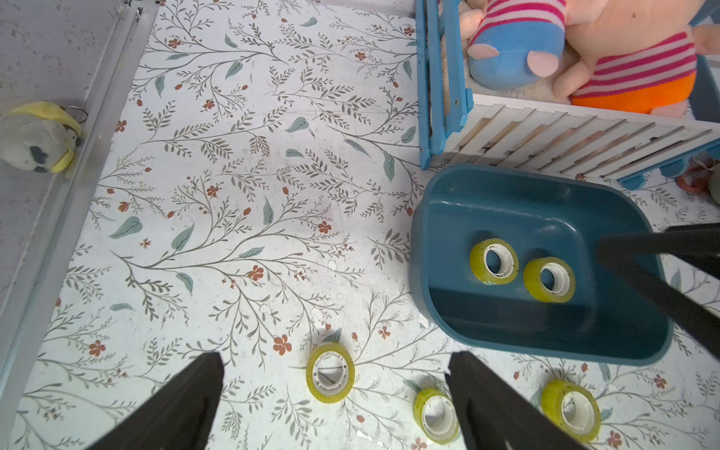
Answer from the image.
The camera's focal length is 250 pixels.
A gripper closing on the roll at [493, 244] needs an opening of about 2.0 inches.
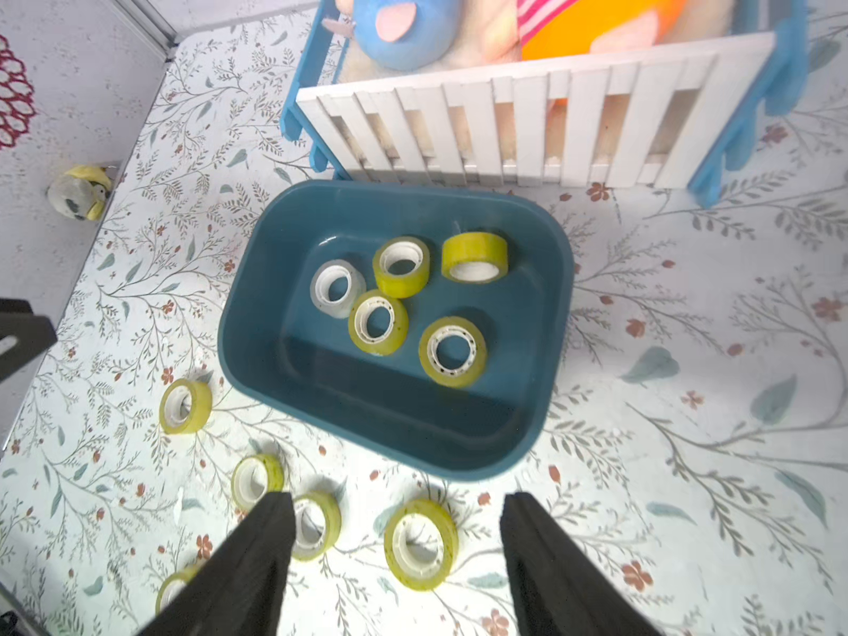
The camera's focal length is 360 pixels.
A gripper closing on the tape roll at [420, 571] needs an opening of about 2.0 inches.
